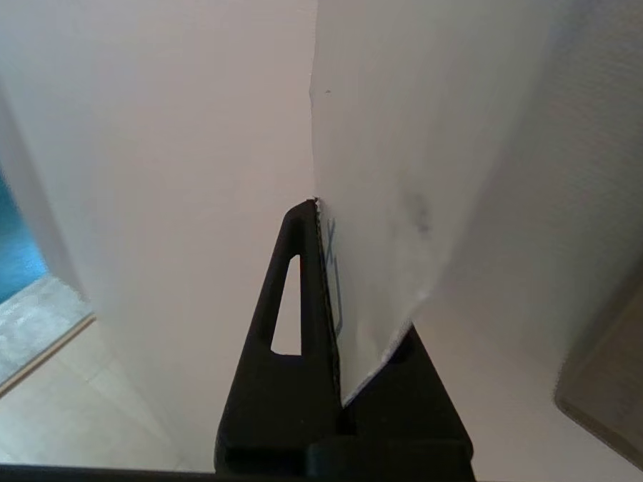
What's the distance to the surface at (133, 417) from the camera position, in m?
0.987 m
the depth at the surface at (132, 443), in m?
0.948 m
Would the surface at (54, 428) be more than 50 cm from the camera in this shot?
Yes
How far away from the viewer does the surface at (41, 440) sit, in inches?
36.6 in
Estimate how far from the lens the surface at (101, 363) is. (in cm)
107.2 cm
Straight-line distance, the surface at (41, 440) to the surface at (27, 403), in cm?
10.3 cm
